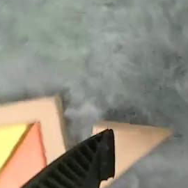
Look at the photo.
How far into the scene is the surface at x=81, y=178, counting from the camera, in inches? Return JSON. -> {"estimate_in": 4.0}
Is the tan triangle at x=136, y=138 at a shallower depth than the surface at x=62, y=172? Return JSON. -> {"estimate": false}
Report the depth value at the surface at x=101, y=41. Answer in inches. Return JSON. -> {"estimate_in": 6.0}
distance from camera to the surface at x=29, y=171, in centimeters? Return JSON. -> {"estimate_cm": 15.5}
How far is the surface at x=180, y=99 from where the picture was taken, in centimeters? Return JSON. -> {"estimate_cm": 14.4}
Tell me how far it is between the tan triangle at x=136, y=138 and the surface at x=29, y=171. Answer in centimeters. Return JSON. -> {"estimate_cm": 5.3}
